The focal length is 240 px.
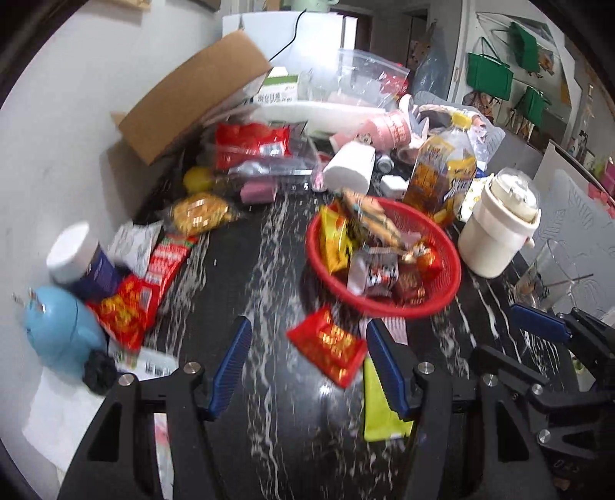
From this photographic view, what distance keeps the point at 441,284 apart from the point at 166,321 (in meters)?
0.32

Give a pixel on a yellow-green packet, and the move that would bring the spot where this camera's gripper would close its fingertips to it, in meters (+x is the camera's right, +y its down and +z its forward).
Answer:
(380, 415), offset (0.067, 0.106, 0.042)

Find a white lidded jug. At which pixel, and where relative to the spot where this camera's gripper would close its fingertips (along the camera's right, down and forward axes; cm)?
(496,230), offset (24.6, -7.4, 10.0)

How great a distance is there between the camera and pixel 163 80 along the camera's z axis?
204 mm

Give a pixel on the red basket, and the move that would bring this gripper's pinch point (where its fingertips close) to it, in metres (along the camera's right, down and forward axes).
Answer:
[442,299], offset (0.131, 0.003, 0.067)

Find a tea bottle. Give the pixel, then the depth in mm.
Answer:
[438,177], 275 mm

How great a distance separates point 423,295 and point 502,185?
0.18 metres

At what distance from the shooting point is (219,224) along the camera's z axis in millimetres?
337

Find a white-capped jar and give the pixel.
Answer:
(80, 258)

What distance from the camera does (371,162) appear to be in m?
0.40

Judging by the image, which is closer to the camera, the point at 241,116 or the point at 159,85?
the point at 159,85

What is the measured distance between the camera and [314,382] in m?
0.20

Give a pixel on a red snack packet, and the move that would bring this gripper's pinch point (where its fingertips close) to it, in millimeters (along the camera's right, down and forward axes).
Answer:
(327, 346), offset (19, 43, 73)

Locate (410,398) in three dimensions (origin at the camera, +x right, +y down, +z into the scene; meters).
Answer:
(0.034, 0.046, 0.063)

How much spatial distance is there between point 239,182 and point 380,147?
0.31 m

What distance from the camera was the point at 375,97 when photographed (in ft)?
1.52

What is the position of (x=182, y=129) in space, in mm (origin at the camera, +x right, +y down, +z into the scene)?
(-172, -183, 258)

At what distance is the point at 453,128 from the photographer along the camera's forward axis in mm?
247

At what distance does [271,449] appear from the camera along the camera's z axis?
155 mm

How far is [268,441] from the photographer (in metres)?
0.16

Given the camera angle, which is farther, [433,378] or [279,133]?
[279,133]

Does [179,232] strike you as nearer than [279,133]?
Yes

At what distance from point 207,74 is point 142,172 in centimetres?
26.6
